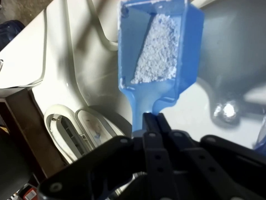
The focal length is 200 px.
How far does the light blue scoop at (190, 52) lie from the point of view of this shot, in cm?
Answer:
16.4
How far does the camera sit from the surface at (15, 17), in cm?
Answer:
170.6
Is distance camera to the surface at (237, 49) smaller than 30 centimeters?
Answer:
yes
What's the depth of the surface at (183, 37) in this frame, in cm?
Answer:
15.6
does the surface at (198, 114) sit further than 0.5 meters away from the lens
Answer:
no
